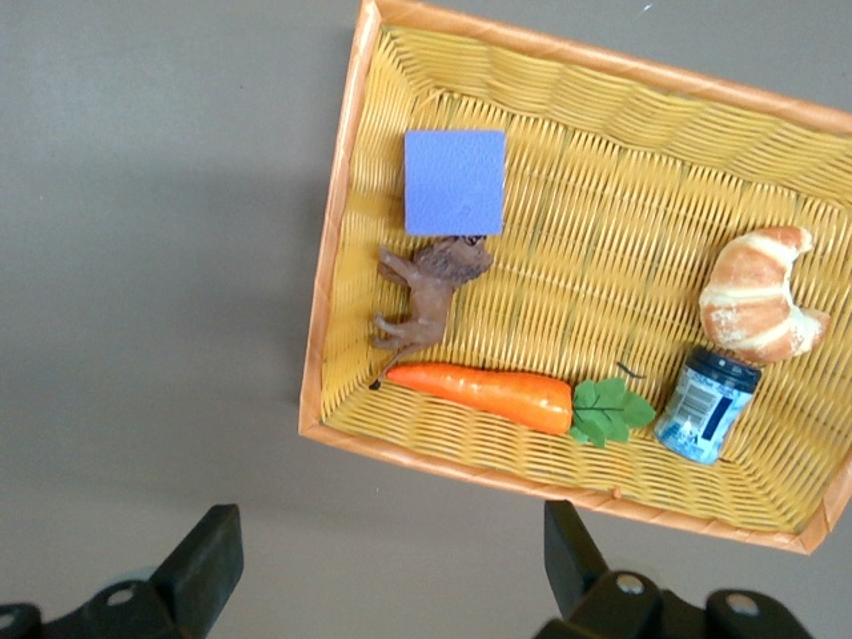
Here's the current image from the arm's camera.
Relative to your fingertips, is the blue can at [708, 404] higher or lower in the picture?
Higher
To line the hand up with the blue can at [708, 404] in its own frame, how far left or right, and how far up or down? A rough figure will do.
21 cm right, 2 cm down
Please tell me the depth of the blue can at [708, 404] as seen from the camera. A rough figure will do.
Roughly 36 cm
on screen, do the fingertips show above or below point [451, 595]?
Above
